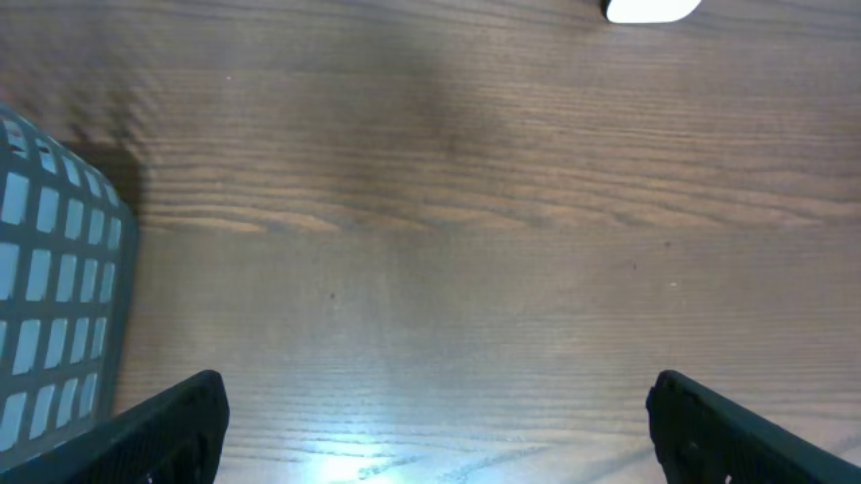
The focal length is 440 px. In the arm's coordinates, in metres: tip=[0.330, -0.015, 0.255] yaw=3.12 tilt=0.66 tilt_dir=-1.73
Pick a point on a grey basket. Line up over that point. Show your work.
Grey basket: pixel (67, 222)
Spot straight below the gripper: (396, 347)
Gap right in the image ≈ -0.194 m
Gap up in the image ≈ 0.072 m
Image right, in the arm's axes = (cos(yaw), sin(yaw)) = (cos(3.12), sin(3.12)) = (-1.000, 0.022)
Image up, in the arm's axes = (-sin(yaw), cos(yaw)) = (-0.022, -1.000)
Move = gap right × image right + gap up × image up = -0.194 × (-1.000, 0.022) + 0.072 × (-0.022, -1.000) = (0.192, -0.076) m
Goal = tip + move = (0.330, -0.015) + (0.192, -0.076) = (0.522, -0.091) m
Distance to move = √(0.192² + (-0.076)²) = 0.206 m
Lined up already (within 0.02 m)? 0.206 ≥ 0.02, so no
